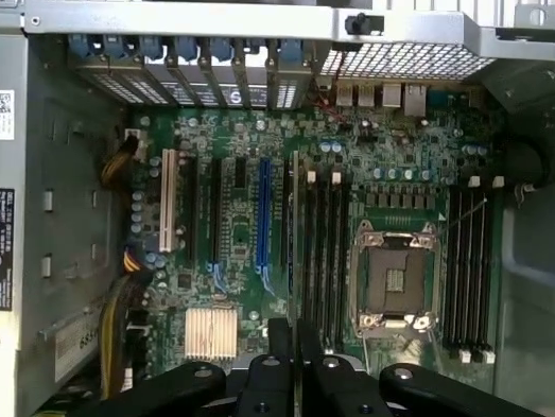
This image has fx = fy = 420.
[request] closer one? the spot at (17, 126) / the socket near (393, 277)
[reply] The spot at (17, 126)
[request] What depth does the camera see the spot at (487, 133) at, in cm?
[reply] Approximately 36.5 cm
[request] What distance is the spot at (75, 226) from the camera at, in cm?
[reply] Approximately 27.4 cm
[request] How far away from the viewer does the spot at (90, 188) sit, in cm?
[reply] Approximately 29.5 cm
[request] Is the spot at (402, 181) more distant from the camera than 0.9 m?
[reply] No
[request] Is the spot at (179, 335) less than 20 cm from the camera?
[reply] No
